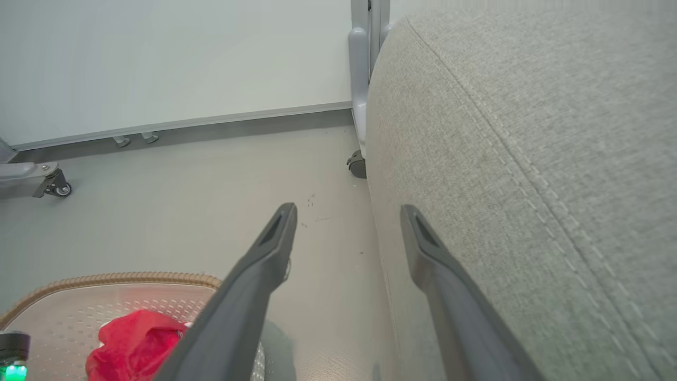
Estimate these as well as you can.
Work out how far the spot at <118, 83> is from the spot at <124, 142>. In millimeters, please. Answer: roughly 220 millimeters
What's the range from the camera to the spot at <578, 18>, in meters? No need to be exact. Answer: Around 0.15 meters.
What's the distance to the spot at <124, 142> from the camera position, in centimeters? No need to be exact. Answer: Depth: 72 centimeters.
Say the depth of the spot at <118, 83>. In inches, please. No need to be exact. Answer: I'd estimate 22 inches.
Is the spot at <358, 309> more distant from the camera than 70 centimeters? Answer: Nope
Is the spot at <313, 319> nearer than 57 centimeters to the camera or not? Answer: Yep
